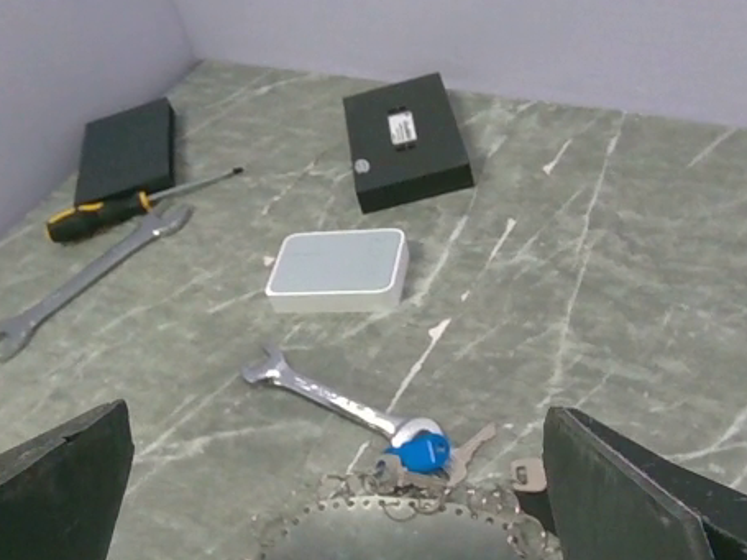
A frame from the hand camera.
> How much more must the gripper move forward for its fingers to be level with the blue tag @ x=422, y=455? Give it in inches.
5.8 in ahead.
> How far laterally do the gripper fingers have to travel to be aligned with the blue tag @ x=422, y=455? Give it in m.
It's 0.041 m right.
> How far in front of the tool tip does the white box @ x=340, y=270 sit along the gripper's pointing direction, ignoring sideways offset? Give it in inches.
Still 12.4 in.
